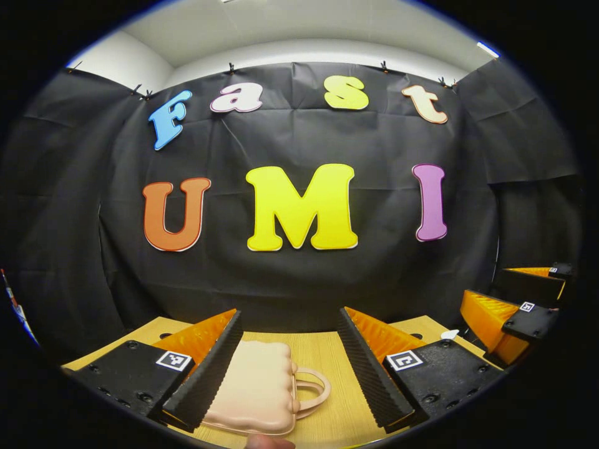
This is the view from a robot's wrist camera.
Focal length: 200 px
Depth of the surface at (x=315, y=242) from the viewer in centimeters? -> 52.0
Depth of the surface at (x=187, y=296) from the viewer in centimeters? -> 51.1
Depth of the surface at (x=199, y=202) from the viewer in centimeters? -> 51.8
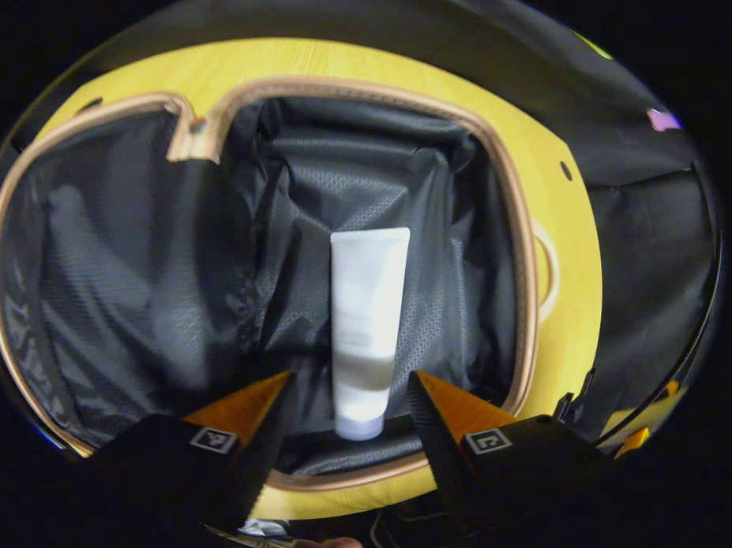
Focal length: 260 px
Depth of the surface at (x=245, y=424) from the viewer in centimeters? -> 7.3
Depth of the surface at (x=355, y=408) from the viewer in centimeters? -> 14.2
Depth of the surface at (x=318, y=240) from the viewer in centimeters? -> 17.0
